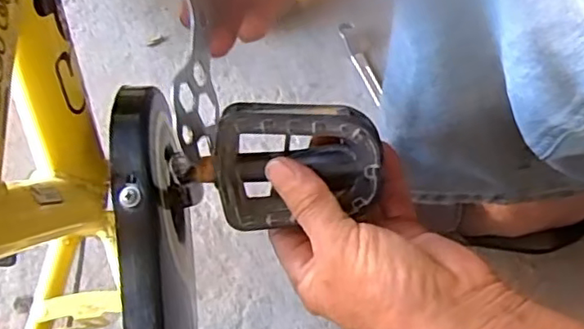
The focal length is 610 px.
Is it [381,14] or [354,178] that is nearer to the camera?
[354,178]

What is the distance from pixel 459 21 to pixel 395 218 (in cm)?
11.7

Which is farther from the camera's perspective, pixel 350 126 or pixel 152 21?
pixel 152 21

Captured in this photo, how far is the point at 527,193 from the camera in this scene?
41.4 cm

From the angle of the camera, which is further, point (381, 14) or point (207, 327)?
point (381, 14)

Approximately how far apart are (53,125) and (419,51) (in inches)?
7.58

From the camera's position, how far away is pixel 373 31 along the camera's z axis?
0.626m

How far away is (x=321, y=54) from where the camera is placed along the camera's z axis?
62.6 centimetres

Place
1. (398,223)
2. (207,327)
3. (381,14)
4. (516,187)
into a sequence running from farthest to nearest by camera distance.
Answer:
(381,14), (207,327), (516,187), (398,223)

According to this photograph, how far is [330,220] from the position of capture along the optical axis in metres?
0.283

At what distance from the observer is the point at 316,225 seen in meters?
0.284

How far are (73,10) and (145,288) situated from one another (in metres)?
0.442

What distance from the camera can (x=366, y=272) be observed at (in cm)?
26.2

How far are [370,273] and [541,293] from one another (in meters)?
0.350

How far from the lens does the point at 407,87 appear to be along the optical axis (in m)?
0.307

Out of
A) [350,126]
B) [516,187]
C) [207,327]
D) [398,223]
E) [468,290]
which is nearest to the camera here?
[468,290]

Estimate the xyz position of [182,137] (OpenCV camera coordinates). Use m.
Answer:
(-0.053, -0.013, 0.293)

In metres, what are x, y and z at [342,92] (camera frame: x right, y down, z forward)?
(0.051, -0.074, 0.616)

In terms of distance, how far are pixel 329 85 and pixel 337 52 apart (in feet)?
0.116

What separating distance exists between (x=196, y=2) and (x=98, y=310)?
18.8cm

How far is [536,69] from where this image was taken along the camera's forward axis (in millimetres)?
238

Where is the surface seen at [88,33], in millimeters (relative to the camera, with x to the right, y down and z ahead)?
(-216, -139, 646)

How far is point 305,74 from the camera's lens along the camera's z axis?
62.5 cm
